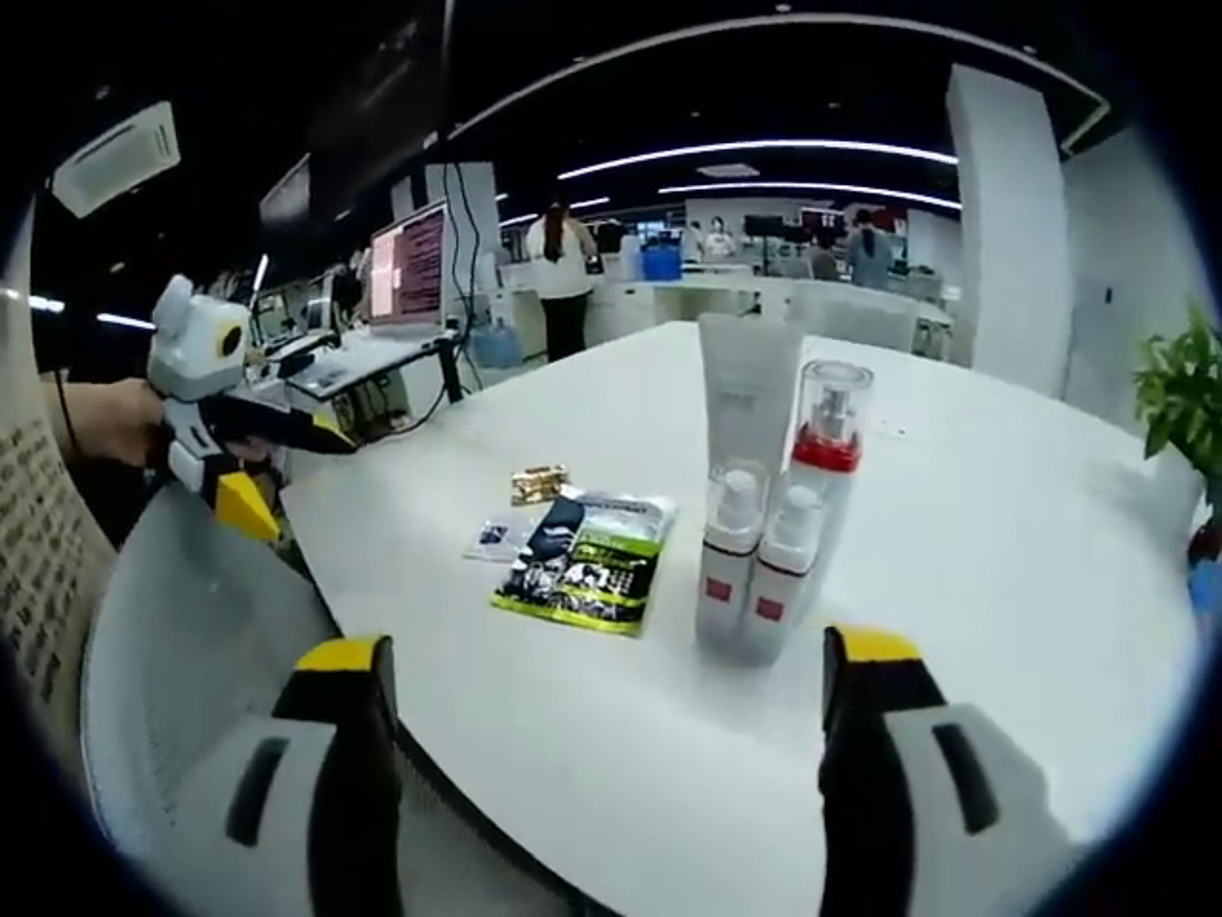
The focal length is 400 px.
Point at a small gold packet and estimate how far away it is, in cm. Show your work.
Position in the image: (537, 486)
Opposite edges: (512, 488), (568, 480)
Size in pixels = sqrt((568 - 512)^2 + (488 - 480)^2) = 57 px
True size: about 6.3 cm
Distance from the camera = focal length * true size / size in pixels = 400 * 6.3 / 57 = 44.2 cm
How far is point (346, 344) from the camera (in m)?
0.763
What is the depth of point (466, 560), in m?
0.327
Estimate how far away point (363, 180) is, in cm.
48.2
